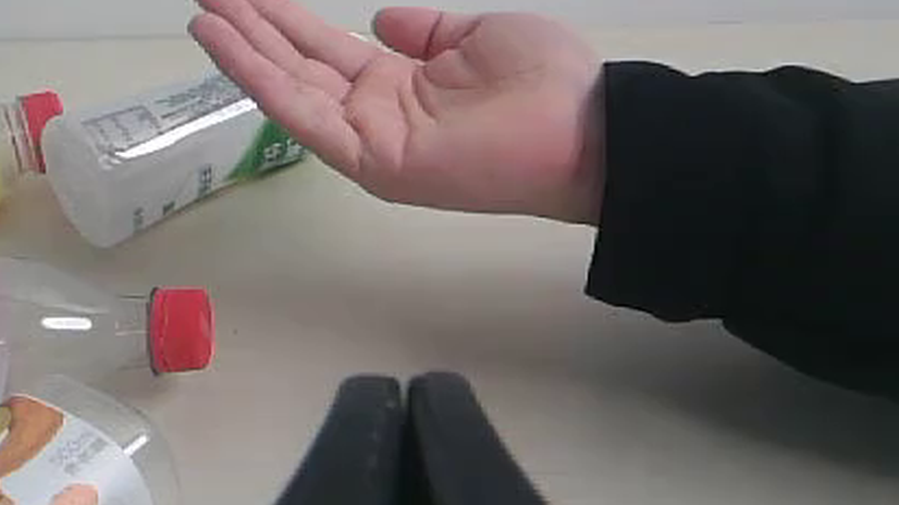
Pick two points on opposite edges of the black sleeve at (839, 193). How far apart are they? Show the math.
True span ≈ 9.0 cm
Edge pixels: (838, 379), (840, 80)
Span in pixels = √((840 − 838)² + (379 − 80)²) = 299 px
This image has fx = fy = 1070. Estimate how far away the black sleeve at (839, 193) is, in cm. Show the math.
Depth = focal length × true span ÷ span in pixels = 1070 × 9.0 ÷ 299 = 32.2 cm
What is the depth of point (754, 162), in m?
0.312
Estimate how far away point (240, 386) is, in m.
0.420
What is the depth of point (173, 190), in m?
0.500
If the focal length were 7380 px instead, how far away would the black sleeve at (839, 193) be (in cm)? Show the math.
Depth = focal length × true span ÷ span in pixels = 7380 × 9.0 ÷ 299 = 222.1 cm
